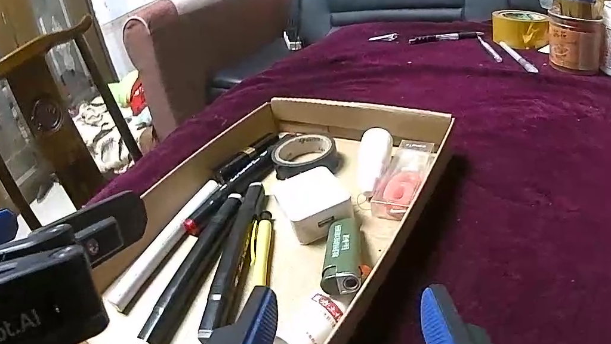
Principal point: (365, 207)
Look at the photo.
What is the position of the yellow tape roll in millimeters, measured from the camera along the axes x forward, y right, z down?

502, 276, -275

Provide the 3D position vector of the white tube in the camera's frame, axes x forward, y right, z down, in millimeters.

167, -16, 59

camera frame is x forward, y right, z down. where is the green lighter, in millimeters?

193, -4, 30

